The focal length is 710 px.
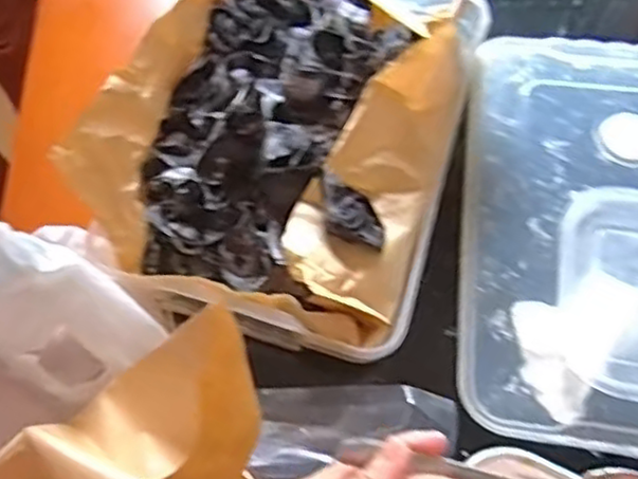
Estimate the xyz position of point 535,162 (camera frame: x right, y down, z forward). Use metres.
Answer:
(0.163, -0.059, 0.565)

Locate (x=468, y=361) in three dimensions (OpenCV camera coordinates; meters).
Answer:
(0.099, 0.082, 0.499)

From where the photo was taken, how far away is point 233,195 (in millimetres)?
515

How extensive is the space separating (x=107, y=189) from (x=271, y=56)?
0.571 ft

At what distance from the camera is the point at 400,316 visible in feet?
1.595

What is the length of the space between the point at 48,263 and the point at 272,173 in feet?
0.546

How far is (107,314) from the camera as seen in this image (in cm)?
45.6

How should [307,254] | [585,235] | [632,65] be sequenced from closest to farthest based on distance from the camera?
[307,254] → [585,235] → [632,65]

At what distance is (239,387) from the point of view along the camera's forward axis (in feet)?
1.318

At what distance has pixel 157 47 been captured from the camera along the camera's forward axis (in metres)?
0.520

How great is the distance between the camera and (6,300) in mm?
434

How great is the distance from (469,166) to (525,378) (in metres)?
0.166

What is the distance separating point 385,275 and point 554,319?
120 millimetres

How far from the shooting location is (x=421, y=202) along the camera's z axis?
51.1cm

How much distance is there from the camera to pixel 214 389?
1.321ft

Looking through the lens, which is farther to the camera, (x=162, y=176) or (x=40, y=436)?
(x=162, y=176)

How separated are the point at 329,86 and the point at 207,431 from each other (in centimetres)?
27.7

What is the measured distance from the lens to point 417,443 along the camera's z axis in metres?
0.370

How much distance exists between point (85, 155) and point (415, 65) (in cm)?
23.4

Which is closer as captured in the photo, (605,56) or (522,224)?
(522,224)

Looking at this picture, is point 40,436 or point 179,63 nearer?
point 40,436

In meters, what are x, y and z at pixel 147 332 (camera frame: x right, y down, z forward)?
(-0.116, 0.063, 0.470)

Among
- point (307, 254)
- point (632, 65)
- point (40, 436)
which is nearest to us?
point (40, 436)
